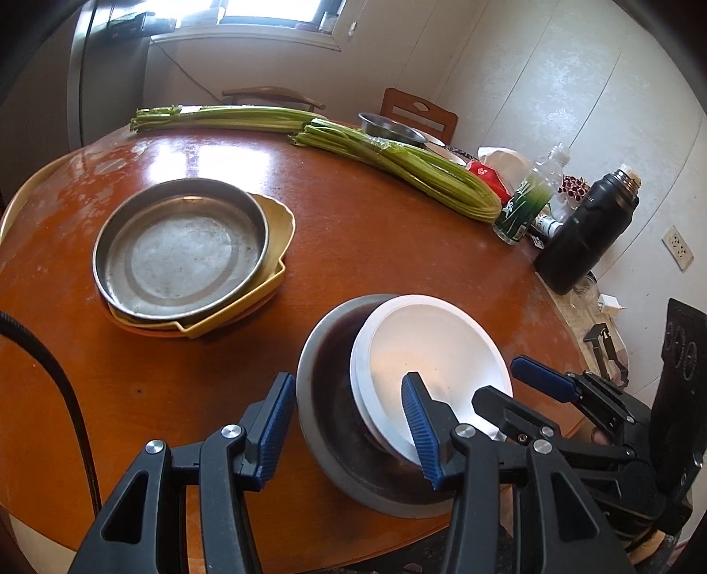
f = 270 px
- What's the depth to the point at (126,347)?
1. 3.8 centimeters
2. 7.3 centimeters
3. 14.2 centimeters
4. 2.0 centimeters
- 3. 14.2 centimeters
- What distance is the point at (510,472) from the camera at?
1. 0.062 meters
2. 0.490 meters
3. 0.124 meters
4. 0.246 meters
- 1. 0.062 meters
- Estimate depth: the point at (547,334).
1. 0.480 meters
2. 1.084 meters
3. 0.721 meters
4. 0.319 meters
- 4. 0.319 meters
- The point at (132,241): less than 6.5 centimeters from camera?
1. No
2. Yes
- 1. No
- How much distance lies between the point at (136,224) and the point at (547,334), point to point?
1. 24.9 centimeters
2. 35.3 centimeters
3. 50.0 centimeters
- 3. 50.0 centimeters
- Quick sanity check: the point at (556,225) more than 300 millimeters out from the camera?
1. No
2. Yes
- 2. Yes
